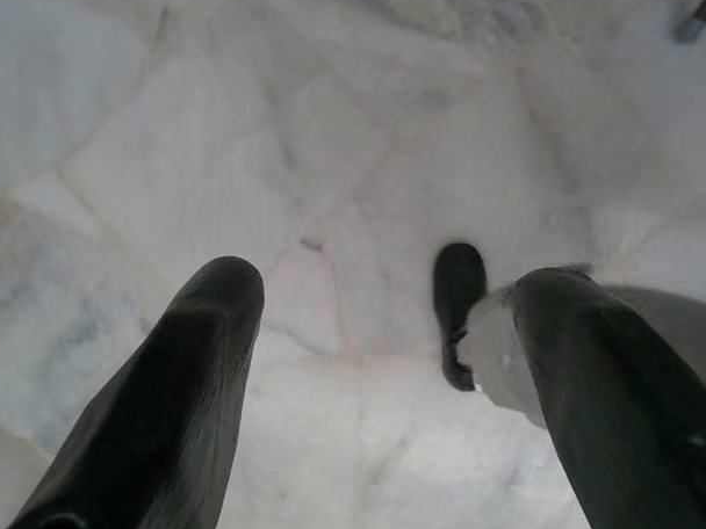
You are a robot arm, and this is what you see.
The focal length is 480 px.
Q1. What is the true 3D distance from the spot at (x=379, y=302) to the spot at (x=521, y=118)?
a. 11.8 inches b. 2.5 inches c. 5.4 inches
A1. a

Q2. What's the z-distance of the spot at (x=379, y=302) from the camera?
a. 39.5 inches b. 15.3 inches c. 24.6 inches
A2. c

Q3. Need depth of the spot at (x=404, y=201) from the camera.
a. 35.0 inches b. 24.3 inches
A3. b

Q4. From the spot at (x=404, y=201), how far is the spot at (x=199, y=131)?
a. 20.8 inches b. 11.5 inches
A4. b

